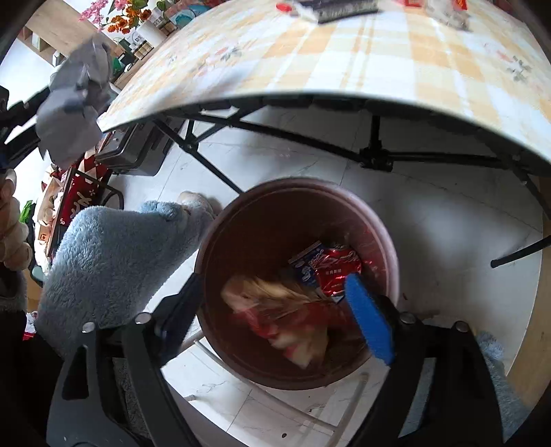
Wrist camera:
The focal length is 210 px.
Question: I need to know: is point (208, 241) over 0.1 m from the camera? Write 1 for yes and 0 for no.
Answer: 1

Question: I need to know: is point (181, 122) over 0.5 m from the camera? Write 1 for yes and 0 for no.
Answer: 1

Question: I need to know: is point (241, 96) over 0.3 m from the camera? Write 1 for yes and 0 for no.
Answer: 0

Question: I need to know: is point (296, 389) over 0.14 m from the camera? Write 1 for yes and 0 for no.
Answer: 1

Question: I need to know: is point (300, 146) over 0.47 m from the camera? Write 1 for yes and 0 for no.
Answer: 1

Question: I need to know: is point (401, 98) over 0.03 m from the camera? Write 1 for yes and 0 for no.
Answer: 1

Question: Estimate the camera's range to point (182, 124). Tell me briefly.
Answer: Roughly 1.037 m.

